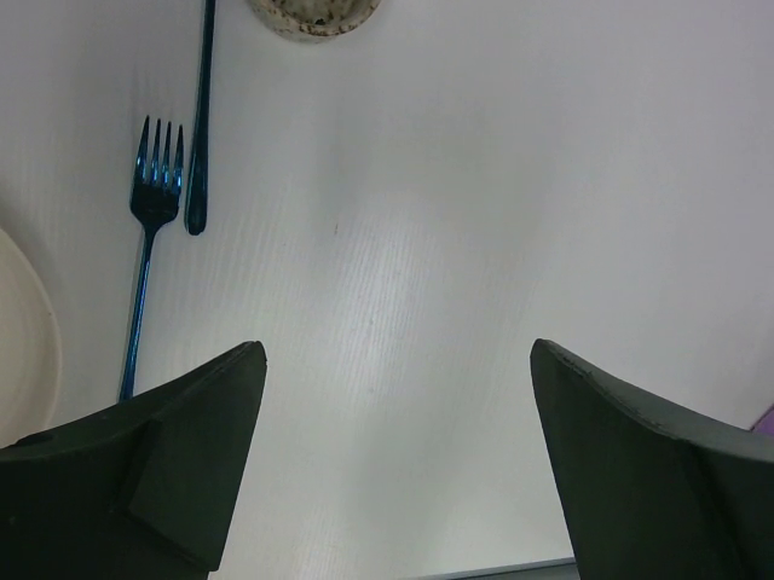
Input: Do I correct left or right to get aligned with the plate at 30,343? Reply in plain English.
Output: Relative to the end effector, the plate at 30,343 falls on the left.
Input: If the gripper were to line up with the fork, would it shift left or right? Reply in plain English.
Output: To line up with the fork, the gripper must shift left.
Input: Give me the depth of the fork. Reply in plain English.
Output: The fork has a depth from the camera of 253 millimetres.
